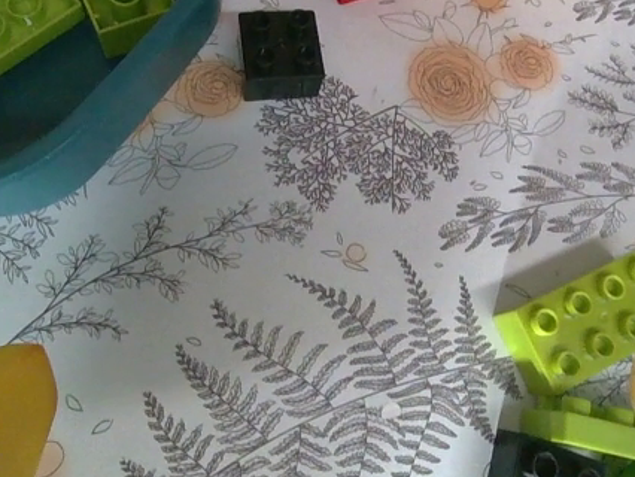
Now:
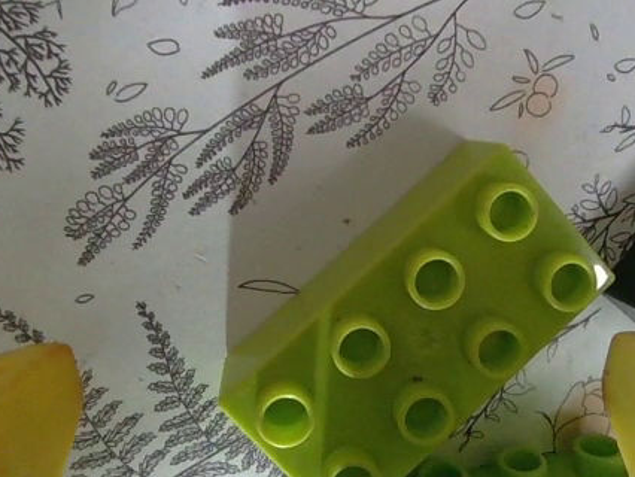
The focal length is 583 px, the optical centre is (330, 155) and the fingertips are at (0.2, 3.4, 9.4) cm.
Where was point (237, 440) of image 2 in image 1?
[489, 361]
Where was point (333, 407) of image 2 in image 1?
[563, 329]
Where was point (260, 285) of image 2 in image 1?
[514, 288]
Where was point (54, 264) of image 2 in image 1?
[430, 245]
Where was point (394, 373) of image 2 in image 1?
[591, 322]
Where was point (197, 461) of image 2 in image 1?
[467, 365]
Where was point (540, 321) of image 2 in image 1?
out of view
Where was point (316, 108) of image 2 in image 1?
[552, 220]
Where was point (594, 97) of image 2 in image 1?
out of view
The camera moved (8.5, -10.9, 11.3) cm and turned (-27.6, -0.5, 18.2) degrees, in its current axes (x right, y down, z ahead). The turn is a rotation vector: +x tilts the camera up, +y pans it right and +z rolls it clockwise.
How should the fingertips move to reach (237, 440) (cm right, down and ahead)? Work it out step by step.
Match in image 1: (489, 361)
Lens distortion: small
Corrected for the turn = (489, 361) rotated by (27.6, 0.5, -18.2) degrees = (501, 17)
Disparity in y = 17 - 440 = -423 px
Pixels from centre = 17 - 155 = -138 px
Depth = (focal length × move down - pixels from centre × move ahead) / disparity = (583 × (-10.9) - (-138) × 11.3) / (-423) = (-6354.7 - (-1559.4)) / (-423) = -4795.3 / (-423) = 11.3 cm
Right of the camera = (x - centre x) × depth / focal length = (237 - 330) × 11.3 / 583 = -1.8 cm
Down from the camera = (y - centre y) × depth / focal length = (440 - 155) × 11.3 / 583 = 5.5 cm
From the fingertips = (right, down, depth) - fingertips = (-1.8, 5.5, 11.3) - (0.2, 3.4, 9.4) = (-2.0, 2.1, 1.9) cm
Between the fingers? no
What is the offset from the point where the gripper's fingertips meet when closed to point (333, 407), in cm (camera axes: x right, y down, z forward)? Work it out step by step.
Match in image 1: (563, 329)
Lens distortion: small
Corrected for the turn = (563, 329) rotated by (27.6, 0.5, -18.2) degrees = (568, -37)
Disparity in y = -37 - 407 = -444 px
Pixels from centre = -37 - 155 = -192 px
Depth = (focal length × move down - pixels from centre × move ahead) / disparity = (583 × (-10.9) - (-192) × 11.3) / (-444) = (-6354.7 - (-2169.6)) / (-444) = -4185.1 / (-444) = 9.4 cm
Right of the camera = (x - centre x) × depth / focal length = (333 - 330) × 9.4 / 583 = 0.0 cm
Down from the camera = (y - centre y) × depth / focal length = (407 - 155) × 9.4 / 583 = 4.1 cm
From the fingertips = (right, down, depth) - fingertips = (0.0, 4.1, 9.4) - (0.2, 3.4, 9.4) = (-0.2, 0.7, 0.0) cm
Between the fingers? yes
